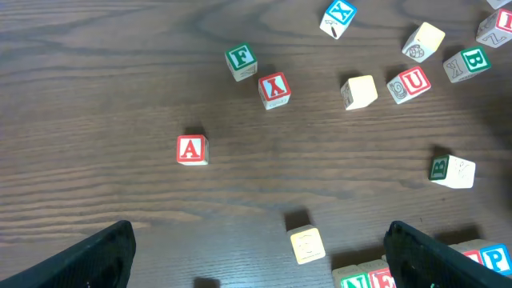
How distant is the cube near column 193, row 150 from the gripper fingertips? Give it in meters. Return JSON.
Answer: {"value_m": 0.208}
